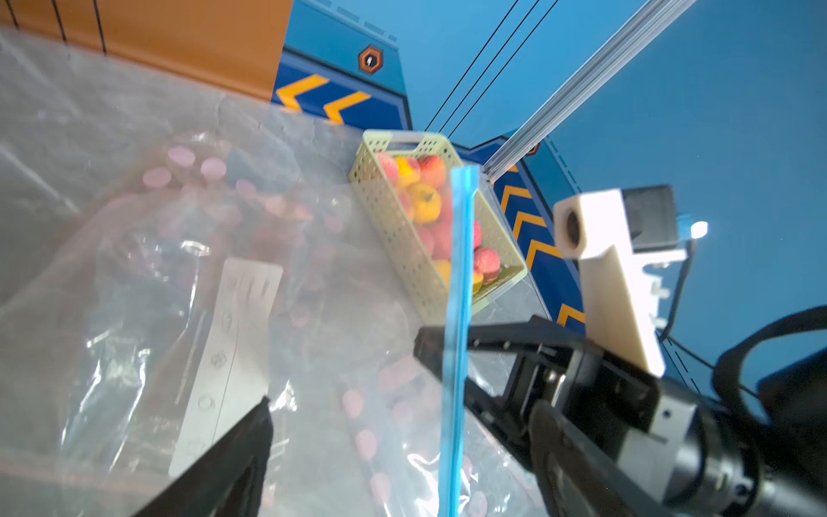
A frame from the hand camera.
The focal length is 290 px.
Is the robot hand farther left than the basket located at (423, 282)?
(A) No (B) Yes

(B) Yes

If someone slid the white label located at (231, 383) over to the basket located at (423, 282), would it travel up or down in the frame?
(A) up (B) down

(A) up

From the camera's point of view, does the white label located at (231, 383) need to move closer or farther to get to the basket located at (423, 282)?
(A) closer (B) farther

(B) farther

